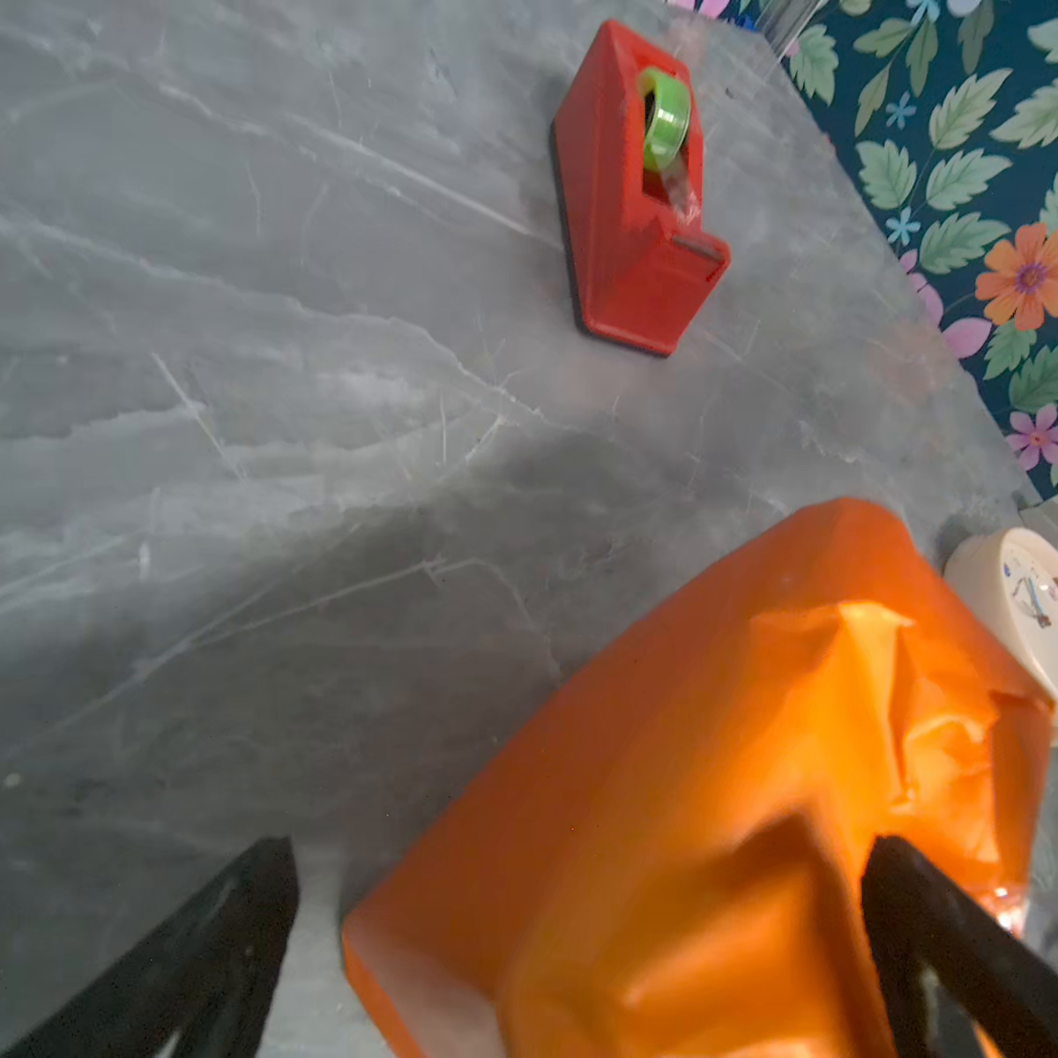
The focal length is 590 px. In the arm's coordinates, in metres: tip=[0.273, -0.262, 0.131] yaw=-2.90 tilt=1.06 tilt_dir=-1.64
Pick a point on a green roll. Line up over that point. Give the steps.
Green roll: at (662, 120)
Where the gripper would land: (581, 879)
Error right in the picture ≈ 0.065 m
Error up in the picture ≈ 0.317 m
Picture right, in the arm's axes = (cos(yaw), sin(yaw)) = (cos(-2.90), sin(-2.90)) = (-0.971, -0.239)
Picture up, in the arm's axes = (-sin(yaw), cos(yaw)) = (0.239, -0.971)
Move = error right · picture right + error up · picture up = 0.065 · (-0.971, -0.239) + 0.317 · (0.239, -0.971) = (0.013, -0.323) m
New position = tip + move = (0.273, -0.262) + (0.013, -0.323) = (0.286, -0.585) m
Distance to move = √(0.013² + (-0.323)²) = 0.323 m
Lined up already (within 0.02 m)? 0.323 ≥ 0.02, so no
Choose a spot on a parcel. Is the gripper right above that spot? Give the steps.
Parcel: at (689, 778)
Where the gripper would land: (581, 879)
Error right in the picture ≈ 0.017 m
Error up in the picture ≈ 0.014 m
Picture right, in the arm's axes = (cos(yaw), sin(yaw)) = (cos(-2.90), sin(-2.90)) = (-0.971, -0.239)
Picture up, in the arm's axes = (-sin(yaw), cos(yaw)) = (0.239, -0.971)
Move = error right · picture right + error up · picture up = 0.017 · (-0.971, -0.239) + 0.014 · (0.239, -0.971) = (-0.013, -0.018) m
New position = tip + move = (0.273, -0.262) + (-0.013, -0.018) = (0.260, -0.280) m
Distance to move = √((-0.013)² + (-0.018)²) = 0.022 m
Lined up (within 0.02 m)? 0.022 ≥ 0.02, so no
